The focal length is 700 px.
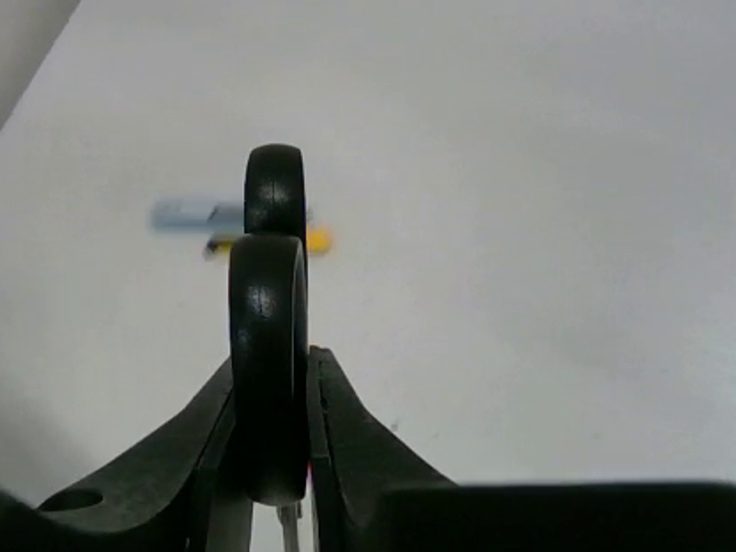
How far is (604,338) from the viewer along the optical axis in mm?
365

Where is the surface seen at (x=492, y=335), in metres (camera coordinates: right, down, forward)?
(0.067, 0.032, 0.390)

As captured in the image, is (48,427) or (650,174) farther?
(48,427)

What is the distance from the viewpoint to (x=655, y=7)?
41.3 centimetres

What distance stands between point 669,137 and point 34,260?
1.618 ft

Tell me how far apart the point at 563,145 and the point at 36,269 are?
434mm

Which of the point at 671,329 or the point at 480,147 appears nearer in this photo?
the point at 671,329

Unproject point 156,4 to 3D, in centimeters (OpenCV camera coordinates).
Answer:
(-19.4, -24.9, 62.5)

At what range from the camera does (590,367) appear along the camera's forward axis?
36.3cm

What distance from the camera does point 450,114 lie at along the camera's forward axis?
0.448 m

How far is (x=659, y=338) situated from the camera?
354 mm

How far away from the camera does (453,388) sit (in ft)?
1.276

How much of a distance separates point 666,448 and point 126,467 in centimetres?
30.9

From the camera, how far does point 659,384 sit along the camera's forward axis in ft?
1.138

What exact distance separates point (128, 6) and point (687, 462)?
595 mm

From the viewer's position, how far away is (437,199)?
432mm

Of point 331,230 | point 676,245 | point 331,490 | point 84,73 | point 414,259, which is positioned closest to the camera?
point 331,490

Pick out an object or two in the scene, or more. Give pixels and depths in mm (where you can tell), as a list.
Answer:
- yellow pen (319, 241)
- light-blue pen (191, 216): 515 mm
